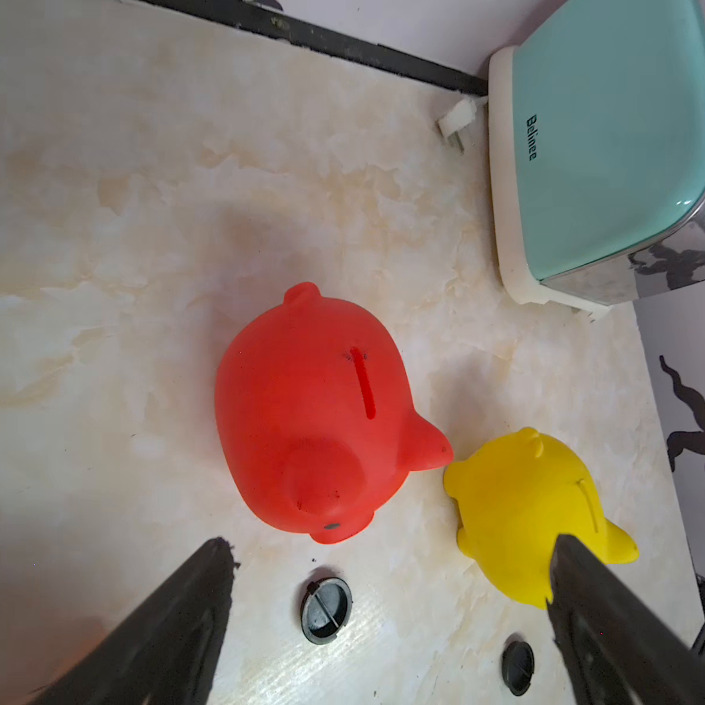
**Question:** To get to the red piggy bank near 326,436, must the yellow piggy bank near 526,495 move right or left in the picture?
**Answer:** left

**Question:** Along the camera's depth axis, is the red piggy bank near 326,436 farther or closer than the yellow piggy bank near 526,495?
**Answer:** closer

